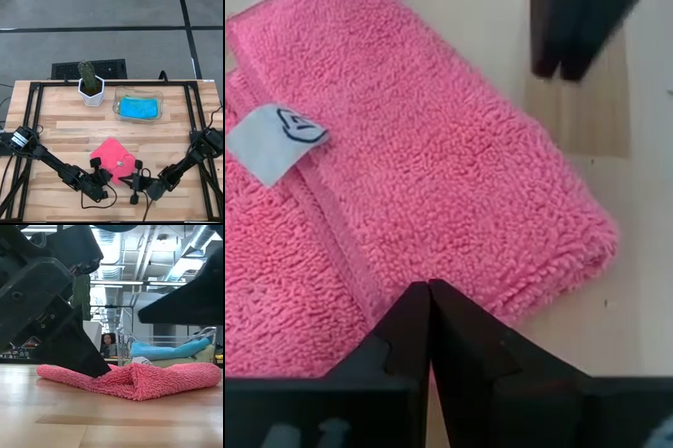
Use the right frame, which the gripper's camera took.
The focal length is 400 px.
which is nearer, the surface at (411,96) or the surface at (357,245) That's the surface at (357,245).
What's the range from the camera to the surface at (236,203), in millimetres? It's roughly 134 mm from the lens.
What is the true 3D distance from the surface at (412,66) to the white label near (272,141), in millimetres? I get 60 mm.
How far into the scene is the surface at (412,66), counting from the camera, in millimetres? Around 155 mm.
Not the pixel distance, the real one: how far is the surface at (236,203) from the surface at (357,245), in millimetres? That's roughly 51 mm.
